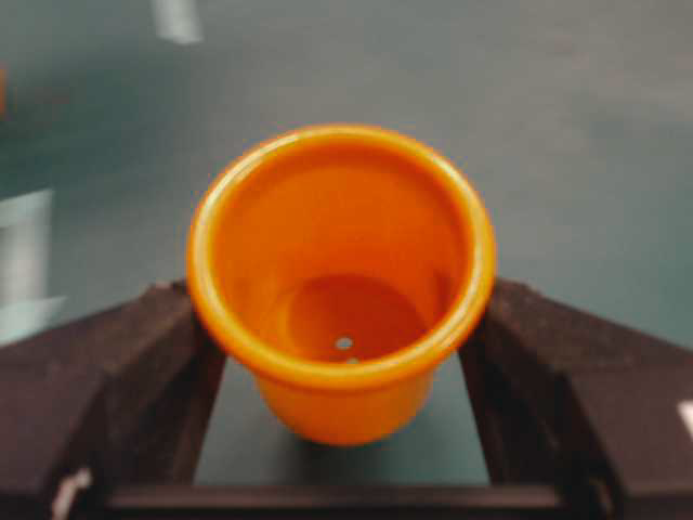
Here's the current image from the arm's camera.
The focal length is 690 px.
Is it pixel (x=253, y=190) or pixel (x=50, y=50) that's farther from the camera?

Pixel (x=50, y=50).

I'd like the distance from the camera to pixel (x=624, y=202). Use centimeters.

22.0 cm.

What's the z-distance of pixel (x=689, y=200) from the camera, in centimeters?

21.8 cm.

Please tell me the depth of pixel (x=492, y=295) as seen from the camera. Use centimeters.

12.4 cm.

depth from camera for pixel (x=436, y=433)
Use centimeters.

17.8 cm.

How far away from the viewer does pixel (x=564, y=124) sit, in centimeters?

24.5 cm.

